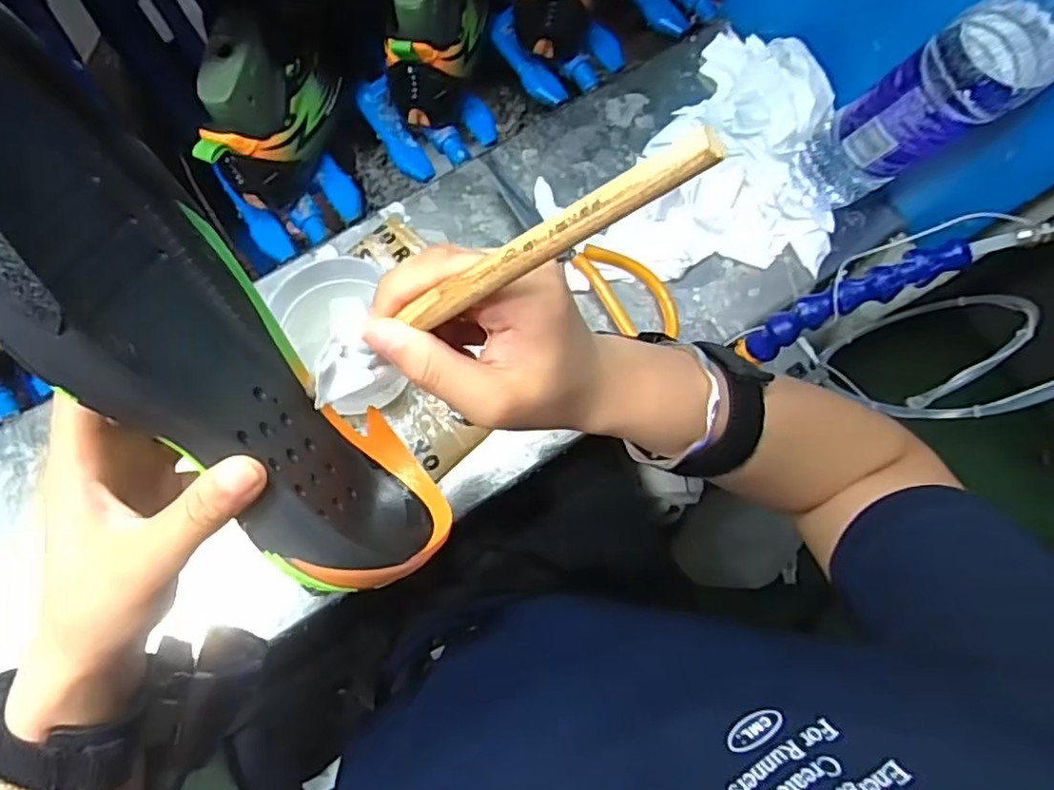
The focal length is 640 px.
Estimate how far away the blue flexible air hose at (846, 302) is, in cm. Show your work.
Edges: (737, 353), (970, 241)
Physical span ≈ 17.4 cm
Span in pixels = √((970 - 737)² + (353 - 241)²) = 259 px
Depth = focal length · physical span / span in pixels = 640 · 17.4 / 259 = 43.0 cm
